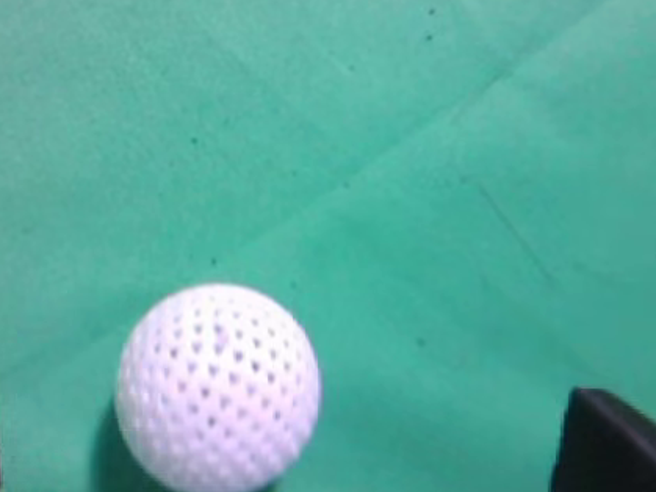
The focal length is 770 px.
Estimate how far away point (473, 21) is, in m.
0.187
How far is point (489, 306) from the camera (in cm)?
18.0
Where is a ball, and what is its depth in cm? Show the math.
Position in the image: (216, 400)
Opposite edges: (118, 391), (320, 391)
Apparent size = 320 - 118 = 202 px
Physical size ~ 3.7 cm
Distance from the camera = focal length * physical size / apparent size = 770 * 3.7 / 202 = 14.1 cm
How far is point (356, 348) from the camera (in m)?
0.177
